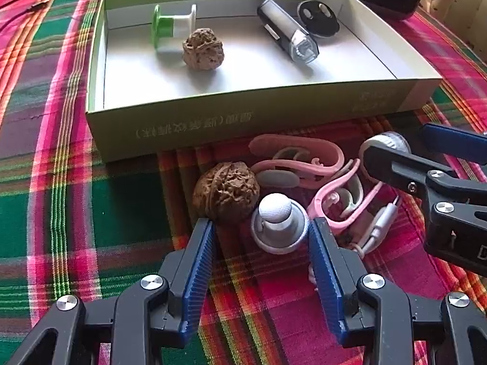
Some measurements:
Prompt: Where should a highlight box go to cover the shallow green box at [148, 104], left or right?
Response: Left.

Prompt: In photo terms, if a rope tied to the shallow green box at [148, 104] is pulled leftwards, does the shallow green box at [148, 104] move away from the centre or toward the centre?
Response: Away from the centre.

